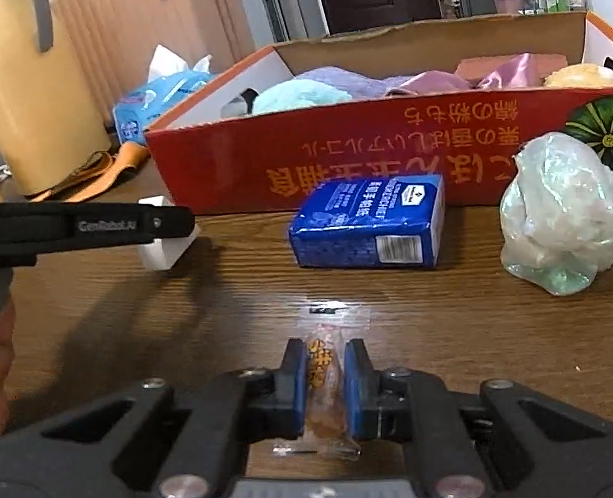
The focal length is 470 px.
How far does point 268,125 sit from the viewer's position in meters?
0.265

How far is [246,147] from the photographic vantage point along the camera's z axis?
0.920ft

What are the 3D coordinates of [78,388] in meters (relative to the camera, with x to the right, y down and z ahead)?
(-0.121, 0.074, 0.220)

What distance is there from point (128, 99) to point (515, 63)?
409mm

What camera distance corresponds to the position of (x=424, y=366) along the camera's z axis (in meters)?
0.179

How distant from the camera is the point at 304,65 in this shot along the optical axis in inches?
18.33

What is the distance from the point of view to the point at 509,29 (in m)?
0.370

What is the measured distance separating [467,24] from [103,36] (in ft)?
1.528

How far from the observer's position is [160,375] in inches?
8.43

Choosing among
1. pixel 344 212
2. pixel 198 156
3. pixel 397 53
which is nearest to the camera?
pixel 344 212

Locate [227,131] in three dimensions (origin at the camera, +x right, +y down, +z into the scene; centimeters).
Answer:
(-4.8, -7.1, 27.6)

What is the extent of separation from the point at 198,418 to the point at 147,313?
7.69 inches

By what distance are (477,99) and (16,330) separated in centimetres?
32.5

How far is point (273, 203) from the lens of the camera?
1.001 feet

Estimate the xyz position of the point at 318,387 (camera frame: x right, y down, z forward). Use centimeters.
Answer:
(0.3, 3.8, 12.6)

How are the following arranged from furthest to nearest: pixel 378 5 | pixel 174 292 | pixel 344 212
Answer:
1. pixel 378 5
2. pixel 174 292
3. pixel 344 212

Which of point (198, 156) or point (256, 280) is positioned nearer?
point (256, 280)

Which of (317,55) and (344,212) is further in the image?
(317,55)

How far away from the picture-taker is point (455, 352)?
0.181 metres

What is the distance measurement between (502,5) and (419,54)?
95.41 inches

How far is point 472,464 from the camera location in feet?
0.200

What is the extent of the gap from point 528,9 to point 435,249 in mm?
2142

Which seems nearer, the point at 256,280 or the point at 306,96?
the point at 256,280
